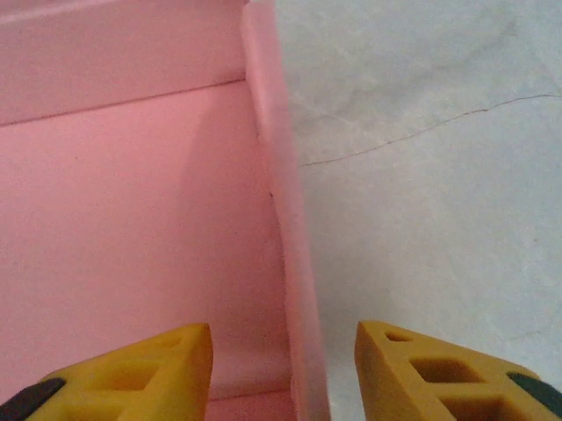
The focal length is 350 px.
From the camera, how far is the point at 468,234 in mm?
106

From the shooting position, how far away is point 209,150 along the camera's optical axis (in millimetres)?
105

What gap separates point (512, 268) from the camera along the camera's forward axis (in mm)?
106

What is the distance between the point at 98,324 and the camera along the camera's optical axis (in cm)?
11.0

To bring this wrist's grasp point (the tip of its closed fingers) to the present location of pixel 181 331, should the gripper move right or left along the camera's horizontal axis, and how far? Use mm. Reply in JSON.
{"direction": "left", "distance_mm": 25}

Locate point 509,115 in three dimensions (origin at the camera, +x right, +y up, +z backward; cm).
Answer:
(7.1, 2.9, -10.4)

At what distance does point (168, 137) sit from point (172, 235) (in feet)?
0.099

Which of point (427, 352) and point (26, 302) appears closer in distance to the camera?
point (427, 352)

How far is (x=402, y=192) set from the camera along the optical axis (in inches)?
4.19

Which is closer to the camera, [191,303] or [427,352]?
[427,352]

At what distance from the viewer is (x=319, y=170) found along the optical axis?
10.7 centimetres

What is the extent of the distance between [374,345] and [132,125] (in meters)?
0.092

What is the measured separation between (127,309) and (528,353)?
0.127 meters

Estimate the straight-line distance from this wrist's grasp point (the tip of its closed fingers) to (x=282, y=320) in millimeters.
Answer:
14

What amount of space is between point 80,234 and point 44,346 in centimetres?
3.9

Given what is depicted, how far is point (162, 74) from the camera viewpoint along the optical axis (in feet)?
0.334

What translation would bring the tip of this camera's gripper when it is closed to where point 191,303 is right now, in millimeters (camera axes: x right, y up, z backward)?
(-28, 6, -15)

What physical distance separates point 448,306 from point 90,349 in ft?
0.377

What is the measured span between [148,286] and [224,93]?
0.064 meters

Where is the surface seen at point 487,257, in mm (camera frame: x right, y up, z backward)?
(66, -14, -106)

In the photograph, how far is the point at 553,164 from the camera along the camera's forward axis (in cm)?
10.4

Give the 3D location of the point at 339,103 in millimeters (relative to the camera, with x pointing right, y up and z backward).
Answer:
(19, 33, -106)

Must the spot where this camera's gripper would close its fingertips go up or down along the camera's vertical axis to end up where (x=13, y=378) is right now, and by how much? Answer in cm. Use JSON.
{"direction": "down", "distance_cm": 2.0}

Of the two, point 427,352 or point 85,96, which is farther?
point 85,96

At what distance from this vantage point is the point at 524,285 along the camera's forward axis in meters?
0.106
